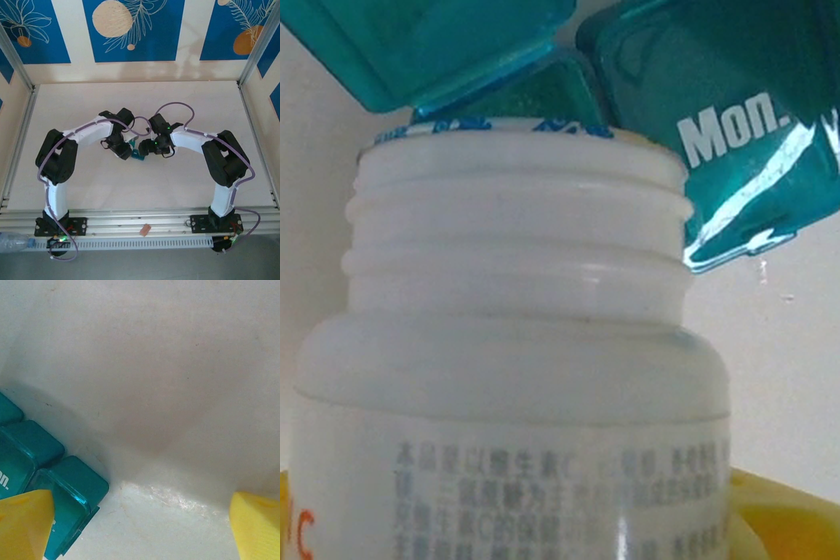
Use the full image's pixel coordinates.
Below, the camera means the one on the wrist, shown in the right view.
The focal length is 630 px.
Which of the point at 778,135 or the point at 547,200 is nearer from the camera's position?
the point at 547,200

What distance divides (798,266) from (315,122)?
3.62 inches

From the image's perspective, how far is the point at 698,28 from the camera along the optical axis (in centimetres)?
8.1

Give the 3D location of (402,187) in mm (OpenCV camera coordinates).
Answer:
(-15, -9, 59)

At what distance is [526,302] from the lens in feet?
0.187

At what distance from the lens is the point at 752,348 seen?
132 mm

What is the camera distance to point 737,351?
132mm

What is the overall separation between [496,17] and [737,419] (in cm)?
10.4

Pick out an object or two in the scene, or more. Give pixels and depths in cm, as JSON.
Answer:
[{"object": "teal pill box", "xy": [752, 111], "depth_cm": 8.6}, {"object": "uncapped white bottle", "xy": [505, 398], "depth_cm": 5.3}]

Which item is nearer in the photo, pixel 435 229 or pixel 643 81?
pixel 435 229

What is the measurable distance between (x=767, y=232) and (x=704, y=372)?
1.48 inches

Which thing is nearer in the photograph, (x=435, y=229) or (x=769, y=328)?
(x=435, y=229)

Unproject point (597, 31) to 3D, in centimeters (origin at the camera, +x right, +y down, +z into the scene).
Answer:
(0.5, -3.2, 8.1)

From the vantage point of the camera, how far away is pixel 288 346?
4.41 inches

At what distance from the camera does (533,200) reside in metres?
0.058

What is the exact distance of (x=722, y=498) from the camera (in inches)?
2.60

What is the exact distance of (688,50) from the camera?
0.268ft

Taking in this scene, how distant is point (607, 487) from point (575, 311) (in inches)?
0.60
